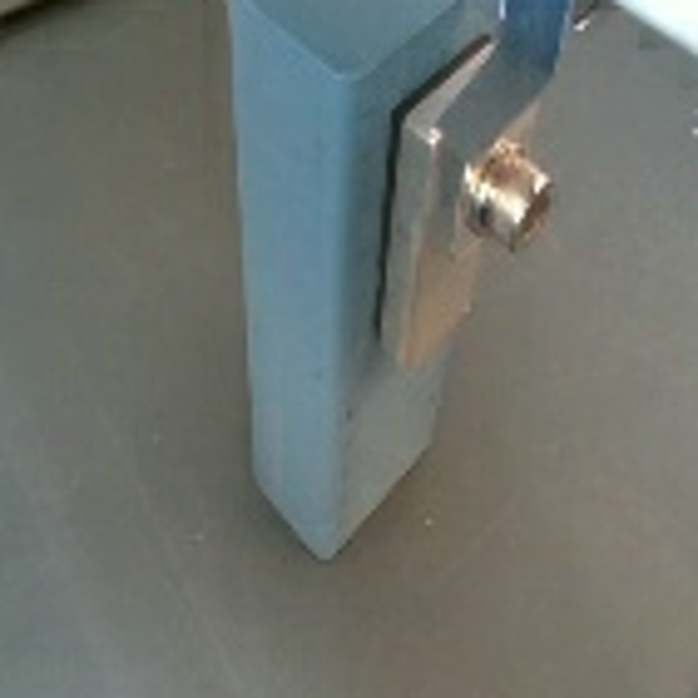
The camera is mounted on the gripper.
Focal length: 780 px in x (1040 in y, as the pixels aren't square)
Along the viewing direction, how far away is the point at (448, 472) in centimetres? Number only. 19.5
Check which of the point at (452, 225) and the point at (170, 507) is farther from the camera. point at (170, 507)
the depth at the point at (12, 551) in centimetres? Number only. 17.5
